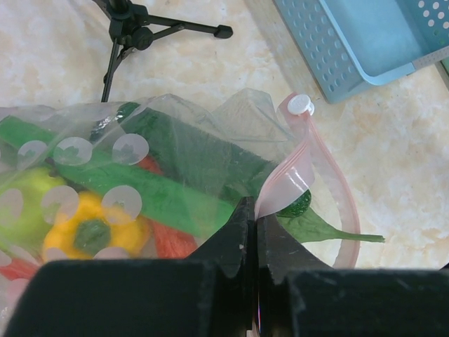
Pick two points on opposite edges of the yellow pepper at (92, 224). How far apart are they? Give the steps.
Physical size ≈ 6.1 cm
Endpoints: (53, 226), (146, 223)
Size in pixels = sqrt((146 - 53)^2 + (226 - 223)^2) = 93 px
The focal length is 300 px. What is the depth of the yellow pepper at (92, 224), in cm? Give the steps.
Distance from the camera = focal length * physical size / size in pixels = 300 * 6.1 / 93 = 19.7 cm
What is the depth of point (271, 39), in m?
0.378
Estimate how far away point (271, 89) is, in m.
0.365
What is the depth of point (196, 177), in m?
0.213
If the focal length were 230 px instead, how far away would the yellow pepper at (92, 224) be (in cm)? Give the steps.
Distance from the camera = focal length * physical size / size in pixels = 230 * 6.1 / 93 = 15.1 cm
